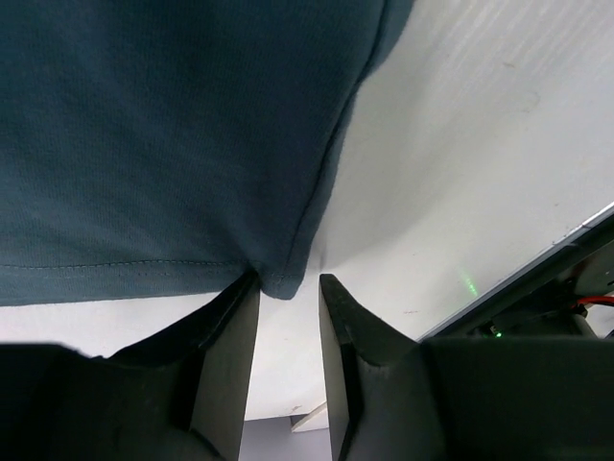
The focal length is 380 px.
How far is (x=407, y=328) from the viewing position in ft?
0.76

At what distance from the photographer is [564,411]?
31mm

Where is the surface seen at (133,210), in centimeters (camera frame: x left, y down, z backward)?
(4.8, -0.7, -10.5)

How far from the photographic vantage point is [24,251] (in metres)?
0.11

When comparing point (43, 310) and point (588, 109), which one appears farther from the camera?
point (43, 310)

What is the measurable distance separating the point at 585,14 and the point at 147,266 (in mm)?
139

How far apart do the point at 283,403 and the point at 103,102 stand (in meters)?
0.31

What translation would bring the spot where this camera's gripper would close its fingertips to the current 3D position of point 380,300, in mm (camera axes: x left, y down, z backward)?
(-45, 15, -40)

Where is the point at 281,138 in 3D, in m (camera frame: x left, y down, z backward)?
(0.005, -0.024, -0.094)

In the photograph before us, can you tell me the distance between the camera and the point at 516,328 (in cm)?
21.6

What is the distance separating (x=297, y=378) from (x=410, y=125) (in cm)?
22.1

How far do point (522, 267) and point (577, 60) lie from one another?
0.12 meters

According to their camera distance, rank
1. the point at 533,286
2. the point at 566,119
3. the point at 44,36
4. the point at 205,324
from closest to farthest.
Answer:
the point at 44,36 → the point at 205,324 → the point at 566,119 → the point at 533,286

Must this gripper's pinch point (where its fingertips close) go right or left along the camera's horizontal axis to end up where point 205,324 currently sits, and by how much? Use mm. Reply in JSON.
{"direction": "left", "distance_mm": 18}

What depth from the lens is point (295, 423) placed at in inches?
16.02

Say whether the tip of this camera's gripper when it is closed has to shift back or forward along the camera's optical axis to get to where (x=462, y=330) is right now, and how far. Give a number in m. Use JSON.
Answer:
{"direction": "forward", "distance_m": 0.093}

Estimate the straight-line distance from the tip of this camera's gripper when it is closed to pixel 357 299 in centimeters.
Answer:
4.8

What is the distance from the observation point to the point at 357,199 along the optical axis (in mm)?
121

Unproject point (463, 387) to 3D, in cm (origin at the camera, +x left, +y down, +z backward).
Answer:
(-1.4, 1.3, -3.2)

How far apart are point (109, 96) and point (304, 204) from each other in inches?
2.26

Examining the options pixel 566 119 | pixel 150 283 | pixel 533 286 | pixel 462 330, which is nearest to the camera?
pixel 566 119

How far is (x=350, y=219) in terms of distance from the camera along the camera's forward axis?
0.13m

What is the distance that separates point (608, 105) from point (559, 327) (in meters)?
0.15

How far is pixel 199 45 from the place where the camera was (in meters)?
0.07

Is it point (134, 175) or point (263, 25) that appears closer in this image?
point (263, 25)

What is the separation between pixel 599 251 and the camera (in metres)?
0.20

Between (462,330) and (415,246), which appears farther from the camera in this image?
(462,330)
